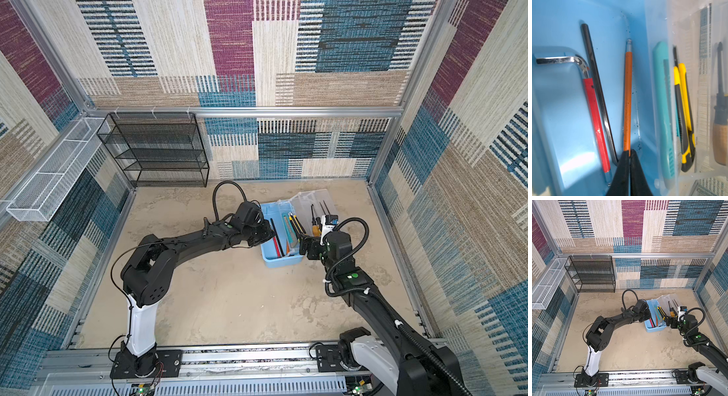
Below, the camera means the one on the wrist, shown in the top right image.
Question: Does the direction the gripper faces take it within 2 cm of the dark hex key seen at (595, 76)? Return JSON.
Answer: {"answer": false}

Question: What's the along-axis gap between the gripper tips and the orange-sleeved hex key seen at (627, 101), in cm? Return JSON.
Answer: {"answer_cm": 9.7}

Question: Say the depth of the red-sleeved hex key seen at (595, 119). In cm, please. Return JSON.
Answer: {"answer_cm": 14.5}

Question: Is the red-sleeved hex key seen at (595, 119) to the gripper's left or to its right? Return JSON.
Answer: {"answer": "left"}

Question: Project the fingertip-to-dark hex key seen at (595, 76) vector onto the approach axis: how long is it, in cm? Return JSON.
Answer: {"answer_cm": 7.7}

Question: Tell me the sideways distance I'd have to cover to line up with the orange-sleeved hex key seen at (627, 101). In cm, please. Return JSON. Use signs: + is right.
Answer: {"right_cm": -0.1}

